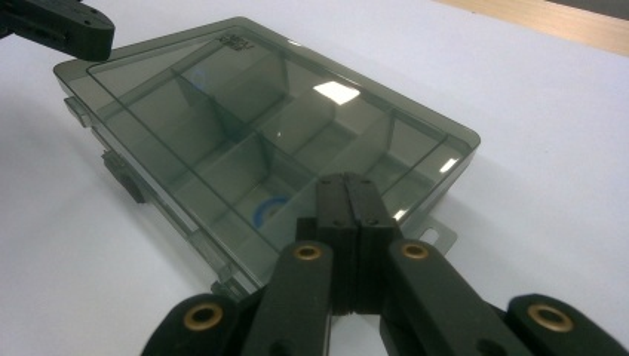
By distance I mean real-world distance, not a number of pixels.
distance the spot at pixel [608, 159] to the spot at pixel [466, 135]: 11.2 cm
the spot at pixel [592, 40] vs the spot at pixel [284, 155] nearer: the spot at pixel [284, 155]
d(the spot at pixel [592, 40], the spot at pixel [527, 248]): 24.3 cm
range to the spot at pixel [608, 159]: 20.3 cm
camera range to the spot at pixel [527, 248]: 17.7 cm
